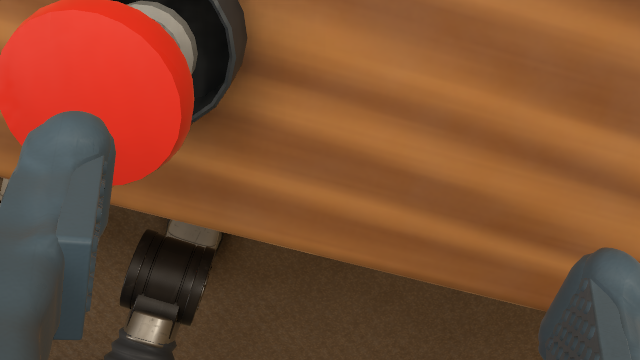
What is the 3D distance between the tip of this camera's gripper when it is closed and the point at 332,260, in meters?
1.154

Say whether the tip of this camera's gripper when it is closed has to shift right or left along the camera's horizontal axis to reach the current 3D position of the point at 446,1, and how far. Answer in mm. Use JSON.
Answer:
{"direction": "right", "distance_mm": 58}

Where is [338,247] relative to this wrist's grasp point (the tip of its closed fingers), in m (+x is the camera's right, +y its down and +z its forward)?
(0.007, 0.029, 0.232)

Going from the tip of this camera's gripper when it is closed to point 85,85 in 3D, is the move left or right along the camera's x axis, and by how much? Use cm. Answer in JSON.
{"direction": "left", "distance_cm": 8.5}

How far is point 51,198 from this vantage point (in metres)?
0.100

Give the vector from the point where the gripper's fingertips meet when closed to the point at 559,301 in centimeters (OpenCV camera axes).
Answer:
(4.8, 1.5, -0.2)

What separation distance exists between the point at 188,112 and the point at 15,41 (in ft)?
0.202

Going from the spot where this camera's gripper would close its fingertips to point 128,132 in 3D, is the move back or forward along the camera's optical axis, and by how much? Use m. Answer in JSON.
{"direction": "forward", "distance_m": 0.078}

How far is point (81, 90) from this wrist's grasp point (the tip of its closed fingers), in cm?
12.0

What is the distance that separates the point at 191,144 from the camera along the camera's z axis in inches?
13.38

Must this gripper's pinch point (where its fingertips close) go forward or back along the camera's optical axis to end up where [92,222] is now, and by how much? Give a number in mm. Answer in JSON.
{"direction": "back", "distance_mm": 38}

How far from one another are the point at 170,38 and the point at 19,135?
66 mm

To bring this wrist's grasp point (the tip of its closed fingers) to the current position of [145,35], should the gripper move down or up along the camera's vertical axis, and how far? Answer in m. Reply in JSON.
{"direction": "up", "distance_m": 0.061}

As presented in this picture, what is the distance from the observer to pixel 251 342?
1393mm

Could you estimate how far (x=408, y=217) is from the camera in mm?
355

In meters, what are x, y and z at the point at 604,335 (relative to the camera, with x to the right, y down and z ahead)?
(0.051, 0.028, 0.108)

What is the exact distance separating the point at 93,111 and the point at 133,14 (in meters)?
0.036

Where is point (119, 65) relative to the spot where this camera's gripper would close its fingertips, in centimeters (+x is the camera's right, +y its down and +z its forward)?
(-7.3, -5.1, 6.8)

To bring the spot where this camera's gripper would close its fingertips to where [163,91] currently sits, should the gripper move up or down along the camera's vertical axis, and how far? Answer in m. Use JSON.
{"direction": "up", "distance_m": 0.043}

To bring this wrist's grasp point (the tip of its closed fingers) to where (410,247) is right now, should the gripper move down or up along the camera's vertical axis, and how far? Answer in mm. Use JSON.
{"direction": "down", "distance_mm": 29}
